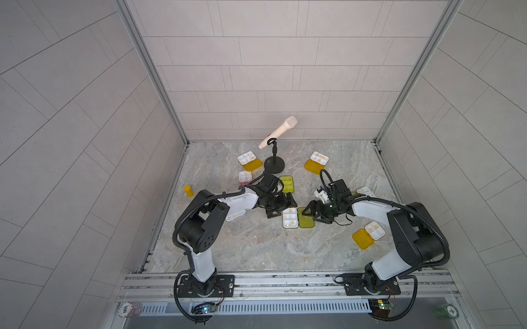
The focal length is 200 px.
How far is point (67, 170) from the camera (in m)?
0.551
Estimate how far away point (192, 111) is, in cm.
109.7
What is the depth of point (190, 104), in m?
1.081
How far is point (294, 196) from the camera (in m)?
0.988
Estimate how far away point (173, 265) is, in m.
0.781
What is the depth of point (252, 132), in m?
1.223
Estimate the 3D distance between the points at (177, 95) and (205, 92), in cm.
14.4
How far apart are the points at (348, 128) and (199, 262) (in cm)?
102.5
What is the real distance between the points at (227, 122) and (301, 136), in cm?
44.9
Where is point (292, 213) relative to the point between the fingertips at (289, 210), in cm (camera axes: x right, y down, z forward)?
1.7, 2.1, 2.9
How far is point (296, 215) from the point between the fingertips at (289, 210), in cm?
4.5
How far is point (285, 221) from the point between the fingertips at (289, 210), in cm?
5.2
